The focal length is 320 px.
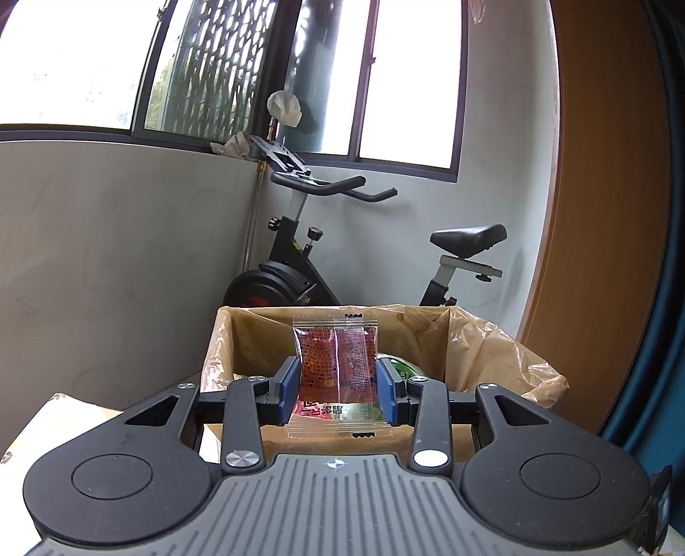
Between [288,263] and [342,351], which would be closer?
[342,351]

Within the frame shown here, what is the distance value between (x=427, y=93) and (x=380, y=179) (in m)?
0.508

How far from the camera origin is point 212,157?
3.868ft

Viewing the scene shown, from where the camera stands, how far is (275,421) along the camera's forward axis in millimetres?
97

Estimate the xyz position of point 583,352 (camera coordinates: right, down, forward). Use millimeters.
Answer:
(536, 140, 537)

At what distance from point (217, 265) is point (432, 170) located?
1.037 meters

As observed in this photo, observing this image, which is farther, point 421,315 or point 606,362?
point 606,362

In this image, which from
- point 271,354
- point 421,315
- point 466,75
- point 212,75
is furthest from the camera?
point 212,75

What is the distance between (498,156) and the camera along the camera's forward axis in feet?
3.466

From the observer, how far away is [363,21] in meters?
1.269

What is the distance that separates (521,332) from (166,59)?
5.217ft

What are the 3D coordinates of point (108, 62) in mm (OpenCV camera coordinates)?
(-826, -817, 711)

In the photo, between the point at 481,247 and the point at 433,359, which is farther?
the point at 481,247

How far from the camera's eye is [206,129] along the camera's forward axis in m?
1.322

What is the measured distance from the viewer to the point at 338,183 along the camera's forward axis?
2.774 ft

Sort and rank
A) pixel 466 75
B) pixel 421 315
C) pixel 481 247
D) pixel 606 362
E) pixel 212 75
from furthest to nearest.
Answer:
pixel 212 75 > pixel 466 75 > pixel 481 247 > pixel 606 362 > pixel 421 315

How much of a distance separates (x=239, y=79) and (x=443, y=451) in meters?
1.875

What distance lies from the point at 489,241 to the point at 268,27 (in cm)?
174.6

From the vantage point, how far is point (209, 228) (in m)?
1.277

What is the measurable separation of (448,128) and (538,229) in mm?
649

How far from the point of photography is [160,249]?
1069 millimetres

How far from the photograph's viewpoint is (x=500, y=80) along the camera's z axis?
0.979 meters

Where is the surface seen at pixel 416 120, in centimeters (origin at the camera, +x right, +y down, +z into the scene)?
(36.4, -76.9, 130.1)
